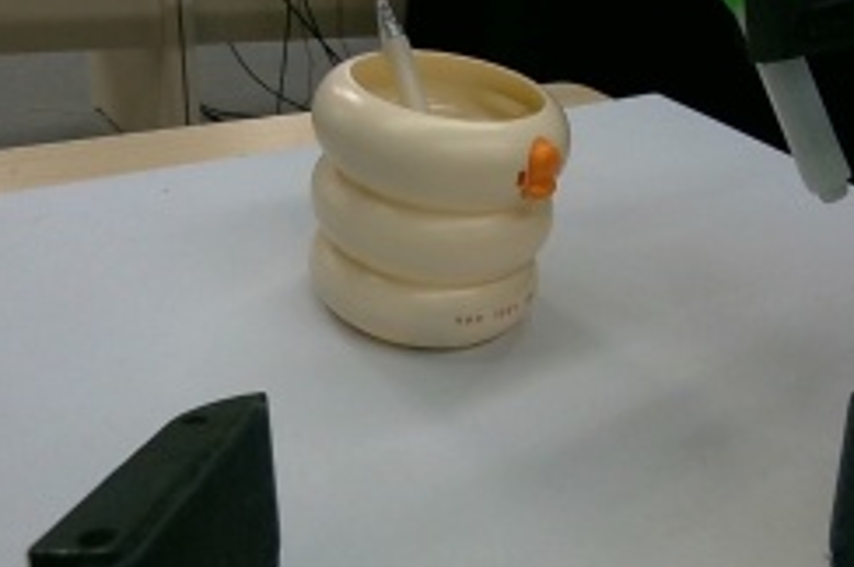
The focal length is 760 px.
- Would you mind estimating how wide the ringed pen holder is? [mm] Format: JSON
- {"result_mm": 94}
